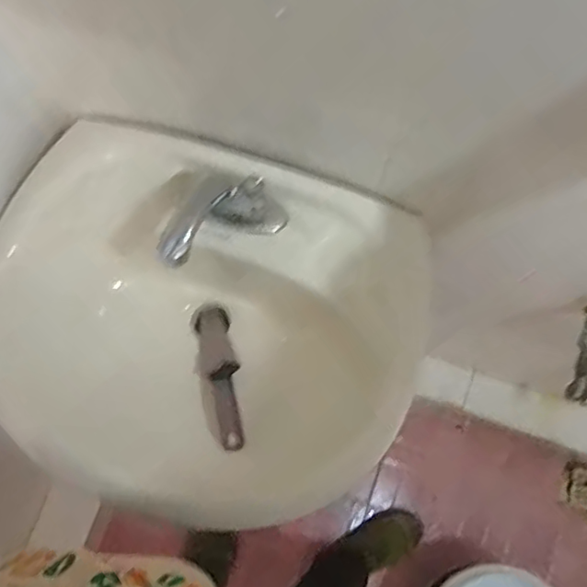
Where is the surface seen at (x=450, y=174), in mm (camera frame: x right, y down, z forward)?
(144, -109, 560)

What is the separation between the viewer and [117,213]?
2.185 feet

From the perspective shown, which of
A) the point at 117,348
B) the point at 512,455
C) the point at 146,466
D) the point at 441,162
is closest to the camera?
the point at 441,162

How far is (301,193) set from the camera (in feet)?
2.104

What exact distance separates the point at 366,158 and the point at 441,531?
38.21 inches

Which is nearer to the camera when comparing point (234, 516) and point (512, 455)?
point (234, 516)

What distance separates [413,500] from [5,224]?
100.7cm

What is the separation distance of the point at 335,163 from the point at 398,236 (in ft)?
0.333

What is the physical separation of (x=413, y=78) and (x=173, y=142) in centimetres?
26.7

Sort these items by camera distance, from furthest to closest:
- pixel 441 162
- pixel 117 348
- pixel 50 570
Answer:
pixel 117 348 → pixel 441 162 → pixel 50 570

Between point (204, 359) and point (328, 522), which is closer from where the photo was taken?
point (204, 359)

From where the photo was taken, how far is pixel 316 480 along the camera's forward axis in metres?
0.610

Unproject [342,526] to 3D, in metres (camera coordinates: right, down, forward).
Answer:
(0.109, 0.515, 1.309)

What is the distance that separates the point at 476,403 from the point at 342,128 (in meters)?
0.808

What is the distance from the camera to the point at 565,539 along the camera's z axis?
129.3cm

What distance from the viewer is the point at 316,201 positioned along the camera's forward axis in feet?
2.099

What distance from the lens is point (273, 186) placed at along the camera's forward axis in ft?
2.067

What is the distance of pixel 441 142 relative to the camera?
21.23 inches

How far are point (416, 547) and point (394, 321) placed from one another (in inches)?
33.16

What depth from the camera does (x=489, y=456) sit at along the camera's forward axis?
50.46 inches

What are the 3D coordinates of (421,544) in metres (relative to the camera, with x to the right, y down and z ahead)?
(0.277, 0.540, 1.280)

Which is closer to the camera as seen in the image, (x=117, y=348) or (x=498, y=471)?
(x=117, y=348)

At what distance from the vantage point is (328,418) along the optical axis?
0.630 metres
